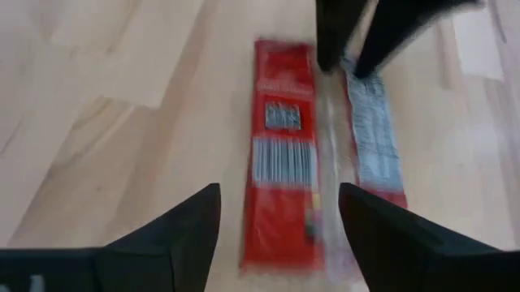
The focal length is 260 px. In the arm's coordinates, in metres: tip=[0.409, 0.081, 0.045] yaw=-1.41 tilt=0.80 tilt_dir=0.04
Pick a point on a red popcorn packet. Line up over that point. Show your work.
Red popcorn packet: pixel (282, 210)
Where the gripper would land: (267, 212)
Error right in the picture ≈ 0.008 m
Error up in the picture ≈ 0.002 m
Picture right, in the arm's axes = (cos(yaw), sin(yaw)) = (cos(-1.41), sin(-1.41)) = (0.160, -0.987)
Picture up, in the arm's axes = (-sin(yaw), cos(yaw)) = (0.987, 0.160)
Move = error right * picture right + error up * picture up = 0.008 * (0.160, -0.987) + 0.002 * (0.987, 0.160) = (0.003, -0.008) m
New position = tip + move = (0.409, 0.081) + (0.003, -0.008) = (0.412, 0.073) m
Distance to move = sqrt(0.003^2 + (-0.008)^2) = 0.009 m
Lined up to begin with (within 0.02 m)? 0.009 < 0.02, so yes
